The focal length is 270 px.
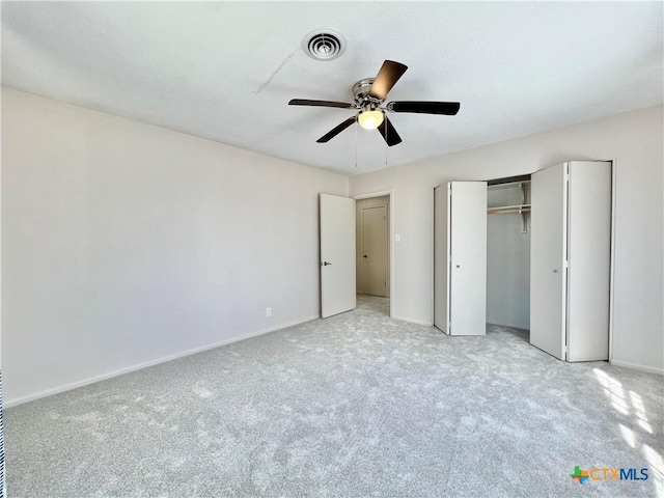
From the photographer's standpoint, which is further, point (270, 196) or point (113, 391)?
point (270, 196)

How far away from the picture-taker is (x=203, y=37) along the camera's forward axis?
1.60 metres

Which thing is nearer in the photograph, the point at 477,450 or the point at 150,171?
the point at 477,450

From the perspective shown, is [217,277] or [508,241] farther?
[508,241]

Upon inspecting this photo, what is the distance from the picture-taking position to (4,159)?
2.06 metres

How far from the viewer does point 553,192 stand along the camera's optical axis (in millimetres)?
2842

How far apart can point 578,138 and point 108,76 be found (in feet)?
13.9

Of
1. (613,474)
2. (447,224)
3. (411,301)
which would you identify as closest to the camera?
(613,474)

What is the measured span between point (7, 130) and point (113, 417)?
7.53 ft

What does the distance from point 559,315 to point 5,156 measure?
5050 millimetres

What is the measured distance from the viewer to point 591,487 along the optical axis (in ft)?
4.52

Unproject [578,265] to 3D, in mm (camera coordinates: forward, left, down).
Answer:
(2721, -2458, 160)

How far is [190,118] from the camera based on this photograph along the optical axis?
2.62m

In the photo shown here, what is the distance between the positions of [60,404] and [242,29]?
9.78 ft

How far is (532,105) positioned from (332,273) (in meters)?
3.23

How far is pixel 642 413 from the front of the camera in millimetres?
1929

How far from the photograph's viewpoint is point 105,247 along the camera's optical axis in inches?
98.6

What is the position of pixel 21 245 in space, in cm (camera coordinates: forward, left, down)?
(213, 242, -3)

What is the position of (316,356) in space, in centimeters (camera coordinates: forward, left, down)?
(295, 16, 116)

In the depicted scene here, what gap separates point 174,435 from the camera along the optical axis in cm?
178

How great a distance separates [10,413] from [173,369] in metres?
1.05

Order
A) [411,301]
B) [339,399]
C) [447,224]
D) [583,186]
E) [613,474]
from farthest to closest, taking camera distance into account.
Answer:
1. [411,301]
2. [447,224]
3. [583,186]
4. [339,399]
5. [613,474]

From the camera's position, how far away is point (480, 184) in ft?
11.2
